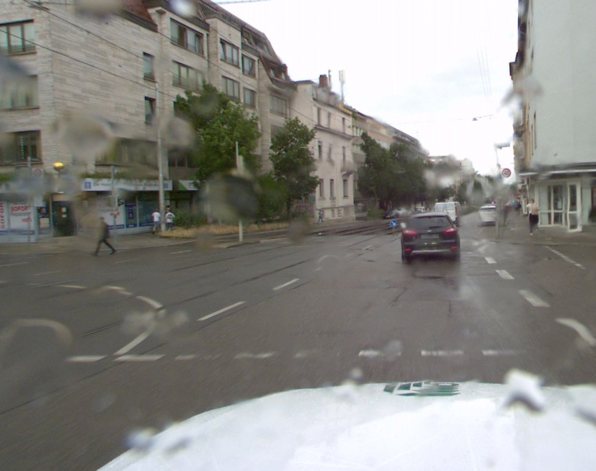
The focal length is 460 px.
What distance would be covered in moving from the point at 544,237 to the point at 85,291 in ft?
52.8

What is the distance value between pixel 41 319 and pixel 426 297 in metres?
6.04

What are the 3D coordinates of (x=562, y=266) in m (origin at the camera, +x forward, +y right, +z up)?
(10.56, 6.71, -0.83)

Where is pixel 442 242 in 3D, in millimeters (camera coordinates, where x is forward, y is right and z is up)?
(12500, 4118, -212)

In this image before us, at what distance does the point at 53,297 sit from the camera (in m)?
10.4

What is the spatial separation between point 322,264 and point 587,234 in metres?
11.7

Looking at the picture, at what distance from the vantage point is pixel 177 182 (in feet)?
125

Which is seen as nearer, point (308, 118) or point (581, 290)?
point (581, 290)

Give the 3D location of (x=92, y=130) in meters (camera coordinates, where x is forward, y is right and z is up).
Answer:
(32.68, -12.15, 6.59)

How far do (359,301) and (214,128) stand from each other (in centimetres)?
2815

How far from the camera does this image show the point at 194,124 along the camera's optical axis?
35860 millimetres

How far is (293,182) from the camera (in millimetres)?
44899

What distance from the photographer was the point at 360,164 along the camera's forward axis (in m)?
77.2

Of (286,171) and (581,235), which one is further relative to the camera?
(286,171)

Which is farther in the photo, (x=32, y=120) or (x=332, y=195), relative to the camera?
(x=332, y=195)

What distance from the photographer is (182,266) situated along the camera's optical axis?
1517 cm

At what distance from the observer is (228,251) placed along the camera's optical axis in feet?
65.3

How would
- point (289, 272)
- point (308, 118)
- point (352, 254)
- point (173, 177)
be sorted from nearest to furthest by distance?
point (289, 272) < point (352, 254) < point (173, 177) < point (308, 118)

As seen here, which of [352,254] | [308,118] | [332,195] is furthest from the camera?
[332,195]

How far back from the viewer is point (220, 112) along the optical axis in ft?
115

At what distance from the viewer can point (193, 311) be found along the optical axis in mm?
8243

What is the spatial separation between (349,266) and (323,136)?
1678 inches

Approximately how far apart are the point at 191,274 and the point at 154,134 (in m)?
26.4
